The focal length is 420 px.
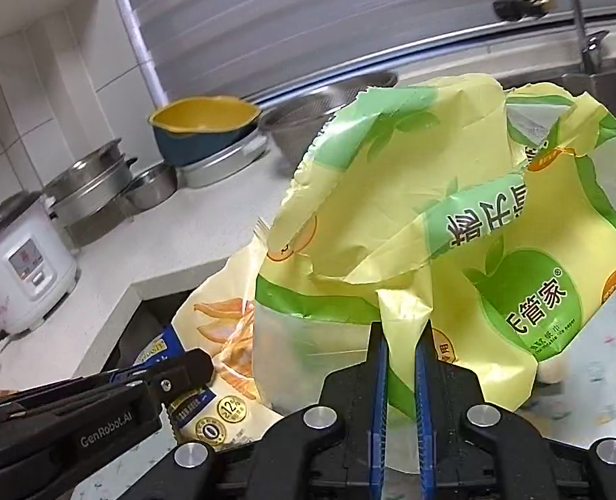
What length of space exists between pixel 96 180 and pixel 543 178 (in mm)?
1027

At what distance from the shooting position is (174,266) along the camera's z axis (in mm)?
660

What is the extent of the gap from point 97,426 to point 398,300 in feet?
0.336

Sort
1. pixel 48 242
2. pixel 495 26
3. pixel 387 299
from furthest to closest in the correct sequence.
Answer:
pixel 495 26 > pixel 48 242 > pixel 387 299

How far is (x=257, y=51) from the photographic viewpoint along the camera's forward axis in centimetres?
102.6

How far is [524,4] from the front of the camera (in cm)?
56.2

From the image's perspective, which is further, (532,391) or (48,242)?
(48,242)

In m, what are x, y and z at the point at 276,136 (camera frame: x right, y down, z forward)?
(-0.062, -0.203, 0.736)

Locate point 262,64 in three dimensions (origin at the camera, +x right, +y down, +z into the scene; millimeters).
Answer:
(-141, -490, 1043)

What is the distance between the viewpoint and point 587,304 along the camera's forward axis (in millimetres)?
132

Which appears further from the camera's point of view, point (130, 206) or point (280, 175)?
point (130, 206)

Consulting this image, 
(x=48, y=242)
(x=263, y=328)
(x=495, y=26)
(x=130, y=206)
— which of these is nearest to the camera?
(x=263, y=328)

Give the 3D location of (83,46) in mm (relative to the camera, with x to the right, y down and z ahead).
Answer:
(-732, -596, 1044)

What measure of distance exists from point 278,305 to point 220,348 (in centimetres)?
9.8

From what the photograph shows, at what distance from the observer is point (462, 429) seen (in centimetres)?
7.2

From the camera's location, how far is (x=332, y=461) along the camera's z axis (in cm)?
7.1

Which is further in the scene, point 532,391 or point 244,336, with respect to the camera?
point 532,391

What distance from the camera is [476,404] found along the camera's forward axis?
0.263 ft

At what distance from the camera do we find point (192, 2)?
0.974 meters

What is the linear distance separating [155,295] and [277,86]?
664 millimetres

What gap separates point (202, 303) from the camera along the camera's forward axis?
0.228 metres

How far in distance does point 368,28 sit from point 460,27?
23.5cm
